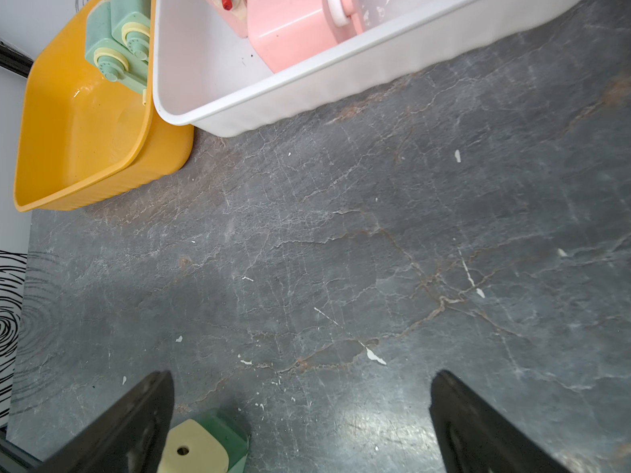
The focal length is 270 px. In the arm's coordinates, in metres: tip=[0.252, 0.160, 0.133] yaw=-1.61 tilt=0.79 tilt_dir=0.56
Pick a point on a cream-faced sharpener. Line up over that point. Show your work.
Cream-faced sharpener: at (196, 450)
Going straight down, the gripper lands at: (384, 329)
Offset right in the picture: about -0.139 m
Offset up in the picture: about -0.091 m
Picture right, in the arm's axes = (cos(yaw), sin(yaw)) = (cos(-1.61), sin(-1.61)) = (-0.039, -0.999)
Picture up, in the arm's axes = (-sin(yaw), cos(yaw)) = (0.999, -0.039)
Move = offset right * picture right + offset up * picture up = -0.139 * (-0.039, -0.999) + (-0.091) * (0.999, -0.039) = (-0.085, 0.142) m
Goal = tip + move = (0.252, 0.160) + (-0.085, 0.142) = (0.167, 0.302) m
Distance to move = sqrt((-0.085)^2 + 0.142^2) = 0.165 m
Lined up before moving (within 0.02 m)? 0.165 >= 0.02, so no
